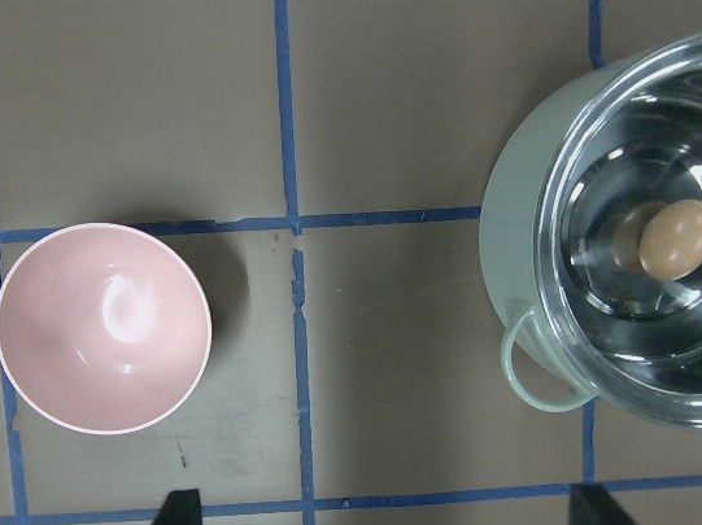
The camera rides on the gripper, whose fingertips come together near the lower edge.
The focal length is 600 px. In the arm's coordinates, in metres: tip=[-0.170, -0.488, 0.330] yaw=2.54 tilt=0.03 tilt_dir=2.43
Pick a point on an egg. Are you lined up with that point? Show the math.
Egg: at (677, 239)
Where the gripper would land: (336, 313)
Error right in the picture ≈ 0.232 m
Error up in the picture ≈ 0.061 m
Picture right, in the arm's axes = (cos(yaw), sin(yaw)) = (cos(2.54), sin(2.54)) = (-0.824, 0.566)
Picture up, in the arm's axes = (-sin(yaw), cos(yaw)) = (-0.566, -0.824)
Move = error right · picture right + error up · picture up = 0.232 · (-0.824, 0.566) + 0.061 · (-0.566, -0.824) = (-0.226, 0.081) m
Target = tip + move = (-0.170, -0.488) + (-0.226, 0.081) = (-0.396, -0.407) m
Length of the move = √((-0.226)² + 0.081²) = 0.240 m
Lined up (within 0.02 m)? 0.240 ≥ 0.02, so no
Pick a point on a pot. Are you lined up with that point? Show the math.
Pot: at (614, 208)
Where the gripper would land: (336, 313)
Error right in the picture ≈ 0.207 m
Error up in the picture ≈ 0.083 m
Picture right, in the arm's axes = (cos(yaw), sin(yaw)) = (cos(2.54), sin(2.54)) = (-0.824, 0.566)
Picture up, in the arm's axes = (-sin(yaw), cos(yaw)) = (-0.566, -0.824)
Move = error right · picture right + error up · picture up = 0.207 · (-0.824, 0.566) + 0.083 · (-0.566, -0.824) = (-0.218, 0.049) m
Target = tip + move = (-0.170, -0.488) + (-0.218, 0.049) = (-0.388, -0.439) m
Length of the move = √((-0.218)² + 0.049²) = 0.223 m
Lined up (within 0.02 m)? 0.223 ≥ 0.02, so no
